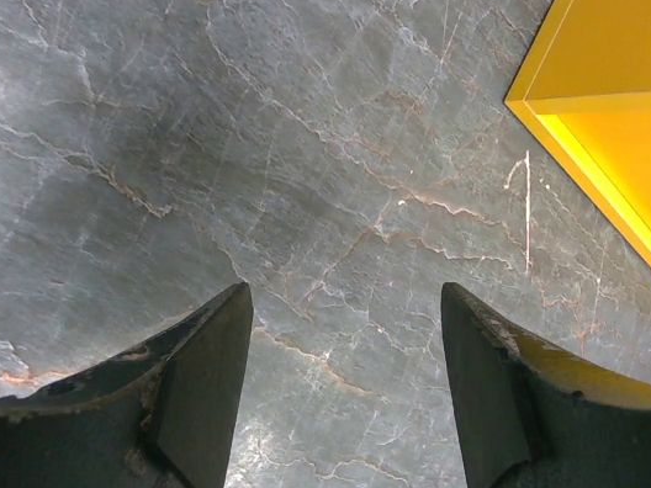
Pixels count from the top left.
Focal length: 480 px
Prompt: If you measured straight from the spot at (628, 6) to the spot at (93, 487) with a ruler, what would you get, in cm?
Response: My estimate is 25.1 centimeters.

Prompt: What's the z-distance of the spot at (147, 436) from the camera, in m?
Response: 0.077 meters or so.

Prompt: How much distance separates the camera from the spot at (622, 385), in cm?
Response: Roughly 7.2 centimeters from the viewpoint.

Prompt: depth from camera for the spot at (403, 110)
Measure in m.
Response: 0.205 meters, roughly.

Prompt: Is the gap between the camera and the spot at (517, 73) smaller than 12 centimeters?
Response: nope

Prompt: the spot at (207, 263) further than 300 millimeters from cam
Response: nope

